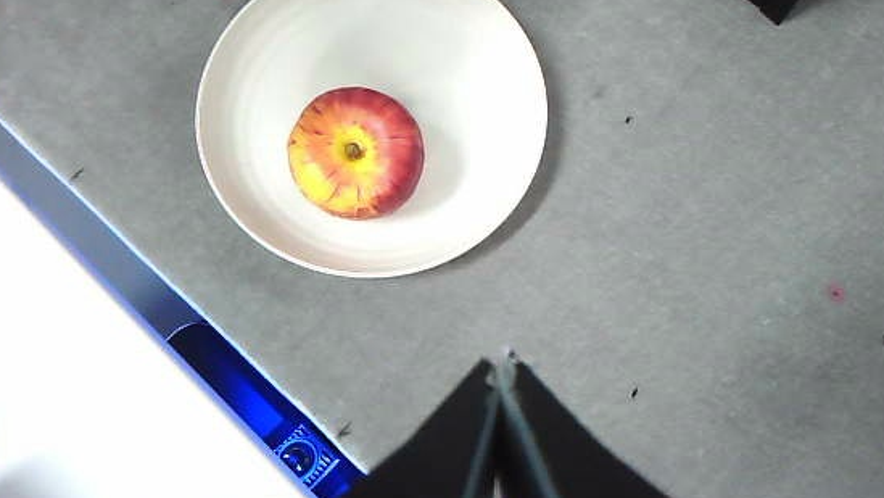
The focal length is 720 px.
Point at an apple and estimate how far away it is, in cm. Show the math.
Position in the image: (355, 141)
Opposite edges: (289, 153), (422, 153)
Apparent size = 422 − 289 = 133 px
Actual size ≈ 6.8 cm
Distance = focal length × actual size ÷ apparent size = 720 × 6.8 ÷ 133 = 36.8 cm
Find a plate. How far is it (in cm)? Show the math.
Position in the image: (401, 26)
Opposite edges: (197, 115), (546, 115)
Apparent size = 546 − 197 = 349 px
Actual size ≈ 20.0 cm
Distance = focal length × actual size ÷ apparent size = 720 × 20.0 ÷ 349 = 41.3 cm
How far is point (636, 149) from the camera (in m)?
0.443
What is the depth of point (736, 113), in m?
0.449
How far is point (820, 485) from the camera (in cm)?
39.7
